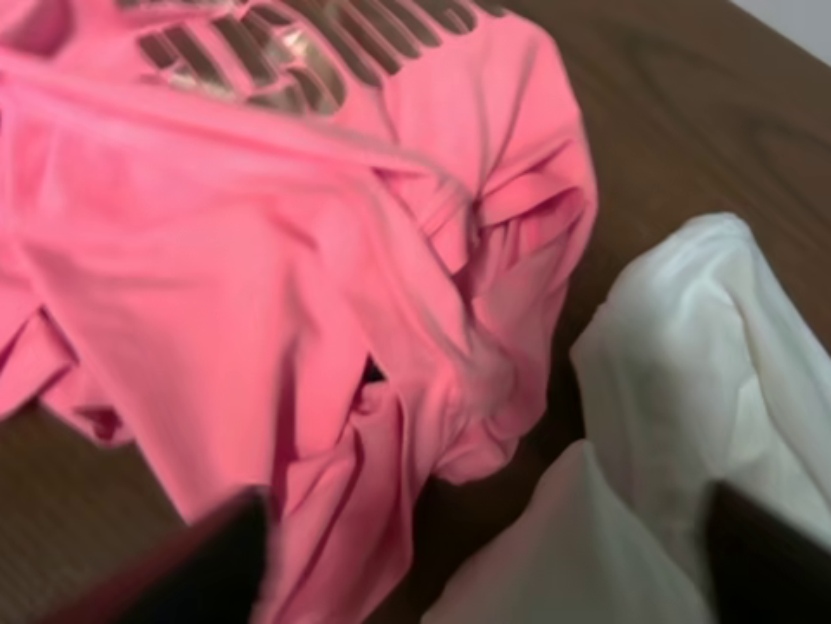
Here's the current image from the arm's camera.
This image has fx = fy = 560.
Would a 2 inches advance of the TCP along its approach vector fall short of the white fabric at pixel (724, 401)?
[A] No
[B] Yes
B
How far is the pink shirt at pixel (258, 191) from the end effector fingertips?
[A] 10.0 inches
[B] 5.0 inches
B
Need the left-right offset of the white fabric at pixel (724, 401) wrt the fingertips.
[A] 3.7 inches right
[B] 3.7 inches left
A
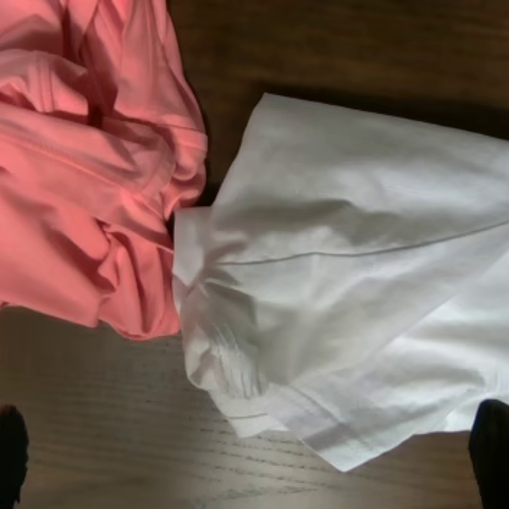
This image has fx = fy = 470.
Would a 10 inches advance of the TCP along its approach vector fall short of the white fabric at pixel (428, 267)?
[A] Yes
[B] No
B
Need the left-right offset of the white fabric wrt the fingertips.
[A] 3.6 inches right
[B] 3.6 inches left
A
